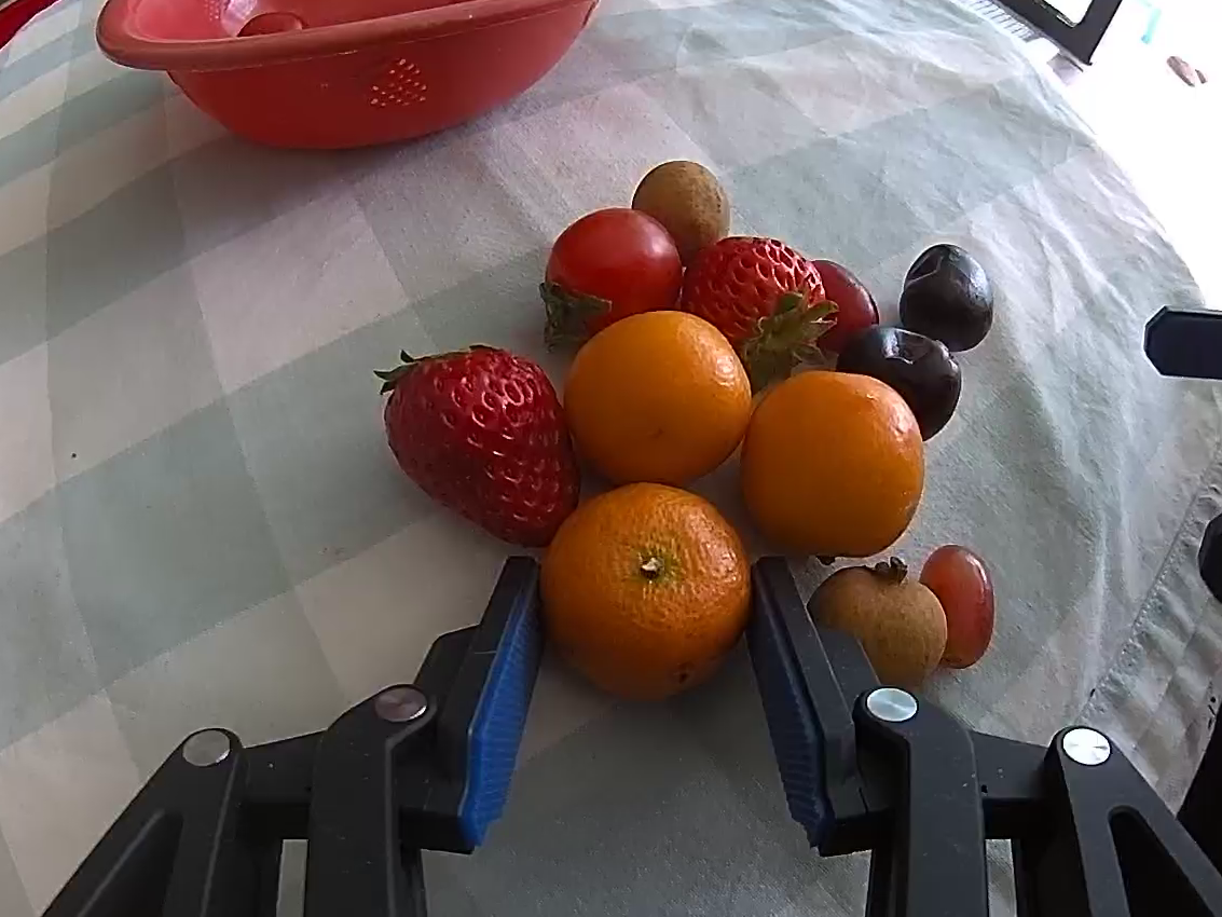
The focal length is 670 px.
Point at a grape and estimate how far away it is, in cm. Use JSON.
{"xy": [960, 602], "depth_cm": 12.2}
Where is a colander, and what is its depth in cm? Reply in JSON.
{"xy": [385, 71], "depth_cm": 14.3}
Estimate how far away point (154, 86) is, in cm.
19.9
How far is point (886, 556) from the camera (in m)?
0.14
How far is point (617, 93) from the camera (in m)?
0.22
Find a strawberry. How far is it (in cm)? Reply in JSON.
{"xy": [484, 441], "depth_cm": 11.5}
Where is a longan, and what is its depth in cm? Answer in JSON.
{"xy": [882, 625], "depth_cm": 11.0}
